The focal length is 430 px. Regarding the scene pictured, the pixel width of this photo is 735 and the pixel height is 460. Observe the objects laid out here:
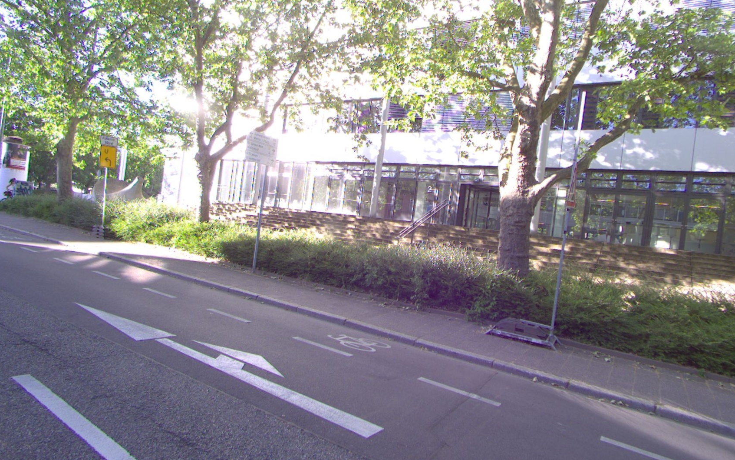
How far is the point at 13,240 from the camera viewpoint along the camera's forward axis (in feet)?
43.0

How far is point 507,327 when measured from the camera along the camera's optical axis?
723 centimetres

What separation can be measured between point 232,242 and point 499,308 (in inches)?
306

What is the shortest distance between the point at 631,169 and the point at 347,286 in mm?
14614

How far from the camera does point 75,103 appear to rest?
19671 mm

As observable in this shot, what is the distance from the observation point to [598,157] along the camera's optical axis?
27.7 ft

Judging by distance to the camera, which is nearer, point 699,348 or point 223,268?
point 699,348

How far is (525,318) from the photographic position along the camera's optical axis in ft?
25.6

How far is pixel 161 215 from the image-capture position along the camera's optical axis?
15499 mm

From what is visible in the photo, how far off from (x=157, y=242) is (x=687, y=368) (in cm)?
1422

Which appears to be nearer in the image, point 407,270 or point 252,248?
point 407,270

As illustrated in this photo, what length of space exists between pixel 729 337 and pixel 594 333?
6.18 ft

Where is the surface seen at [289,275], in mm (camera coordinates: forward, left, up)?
(11056, 1999, -1106)

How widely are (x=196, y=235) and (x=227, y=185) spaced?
2145 centimetres

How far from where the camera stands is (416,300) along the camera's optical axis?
30.1 ft

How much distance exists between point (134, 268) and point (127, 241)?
5.10 metres

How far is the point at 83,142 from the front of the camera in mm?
21308

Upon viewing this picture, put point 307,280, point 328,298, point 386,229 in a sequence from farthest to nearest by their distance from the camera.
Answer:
point 386,229 > point 307,280 > point 328,298

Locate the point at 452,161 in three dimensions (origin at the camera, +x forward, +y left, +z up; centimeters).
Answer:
(2254, -449, 344)

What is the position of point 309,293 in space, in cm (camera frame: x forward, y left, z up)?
(954, 129, -135)

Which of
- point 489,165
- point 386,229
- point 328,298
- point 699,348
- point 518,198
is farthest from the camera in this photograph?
point 489,165

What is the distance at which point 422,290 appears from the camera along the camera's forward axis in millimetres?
8762

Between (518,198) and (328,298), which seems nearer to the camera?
(518,198)
